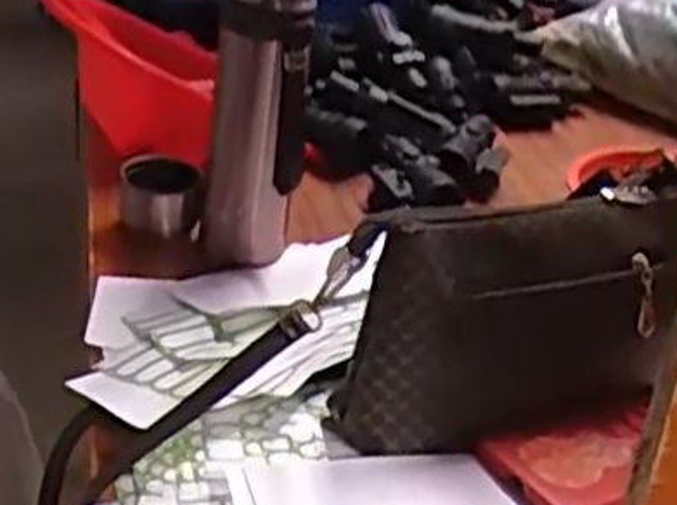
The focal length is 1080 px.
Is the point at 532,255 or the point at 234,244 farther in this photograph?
the point at 234,244

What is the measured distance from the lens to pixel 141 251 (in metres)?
0.82

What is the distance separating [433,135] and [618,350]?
0.42m

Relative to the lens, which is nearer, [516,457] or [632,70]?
[516,457]

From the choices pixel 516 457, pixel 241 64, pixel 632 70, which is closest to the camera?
pixel 516 457

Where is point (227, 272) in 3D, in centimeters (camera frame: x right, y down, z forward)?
(-8.5, 1.5, 82.9)

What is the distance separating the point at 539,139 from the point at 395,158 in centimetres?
27.9

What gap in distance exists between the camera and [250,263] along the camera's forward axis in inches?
33.40

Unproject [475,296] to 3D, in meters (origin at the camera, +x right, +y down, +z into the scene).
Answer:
(0.076, 0.025, 0.606)

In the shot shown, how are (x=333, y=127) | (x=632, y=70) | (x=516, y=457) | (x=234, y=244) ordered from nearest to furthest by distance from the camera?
1. (x=516, y=457)
2. (x=234, y=244)
3. (x=333, y=127)
4. (x=632, y=70)

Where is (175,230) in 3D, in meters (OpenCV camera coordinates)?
(-0.127, -0.017, 0.841)

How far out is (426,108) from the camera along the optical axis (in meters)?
1.04

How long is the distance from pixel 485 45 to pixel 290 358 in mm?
635

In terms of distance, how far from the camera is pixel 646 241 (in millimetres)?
672

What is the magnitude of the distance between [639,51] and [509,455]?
700 mm

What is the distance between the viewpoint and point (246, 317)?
729 mm

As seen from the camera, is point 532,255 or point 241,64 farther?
point 241,64

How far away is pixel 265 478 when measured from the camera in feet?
1.93

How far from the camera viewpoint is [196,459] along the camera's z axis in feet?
2.04

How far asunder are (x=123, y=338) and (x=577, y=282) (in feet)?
0.98

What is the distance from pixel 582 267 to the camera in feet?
2.11

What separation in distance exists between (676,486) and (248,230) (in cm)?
42.9

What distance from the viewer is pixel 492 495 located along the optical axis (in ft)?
1.96
